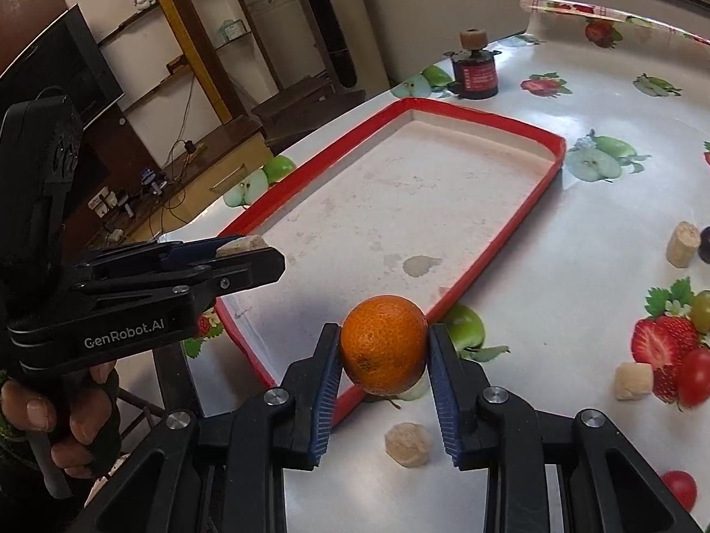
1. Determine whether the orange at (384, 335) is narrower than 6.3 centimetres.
yes
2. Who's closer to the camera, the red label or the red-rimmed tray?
the red-rimmed tray
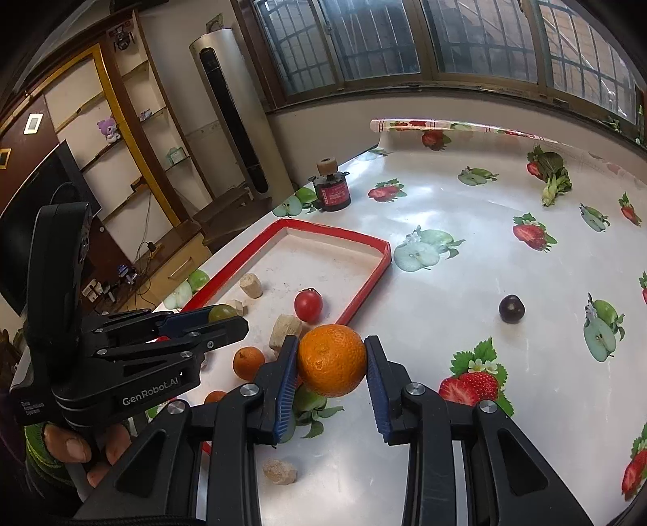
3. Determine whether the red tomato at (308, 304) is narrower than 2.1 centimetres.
no
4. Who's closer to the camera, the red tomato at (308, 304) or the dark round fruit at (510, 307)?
the dark round fruit
